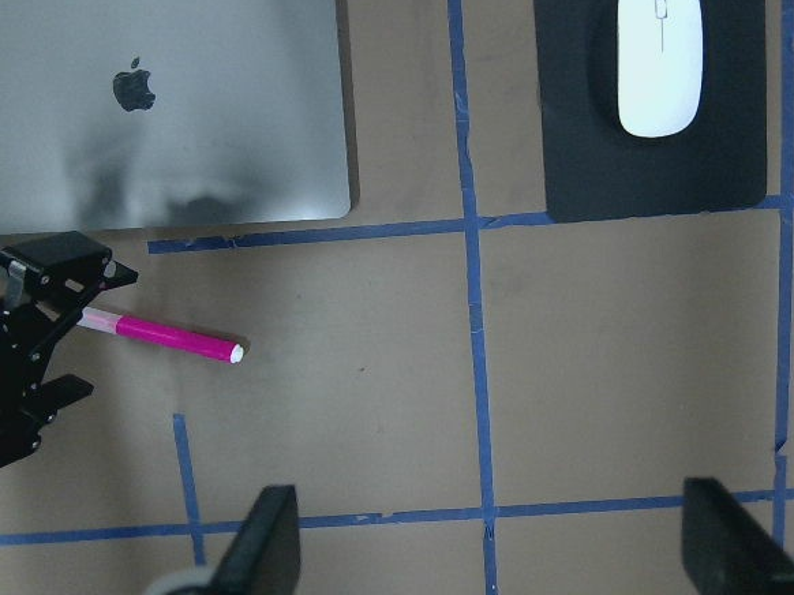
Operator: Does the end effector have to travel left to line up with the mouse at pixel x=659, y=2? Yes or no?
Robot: No.
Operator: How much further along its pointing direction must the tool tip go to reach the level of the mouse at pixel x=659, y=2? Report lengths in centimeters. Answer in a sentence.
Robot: Measured along the approach axis, the fingertips are short of the mouse at pixel x=659, y=2 by 29.9 centimeters.
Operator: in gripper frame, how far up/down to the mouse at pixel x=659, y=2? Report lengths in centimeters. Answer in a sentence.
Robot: In the end effector's frame, the vertical correction needed to align with the mouse at pixel x=659, y=2 is 20.8 centimeters up.
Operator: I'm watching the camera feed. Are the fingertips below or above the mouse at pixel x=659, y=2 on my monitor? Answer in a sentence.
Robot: In the photo, the fingertips are below the mouse at pixel x=659, y=2.
